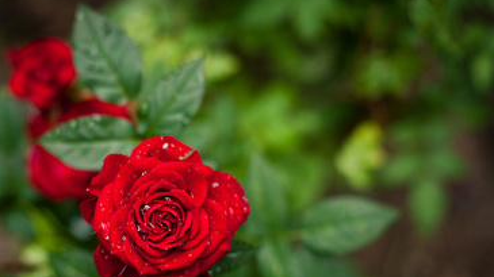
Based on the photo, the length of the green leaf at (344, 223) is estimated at 4.3 centimeters.
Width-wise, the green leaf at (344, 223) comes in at 2.4 centimeters.
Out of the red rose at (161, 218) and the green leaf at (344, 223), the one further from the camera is the green leaf.
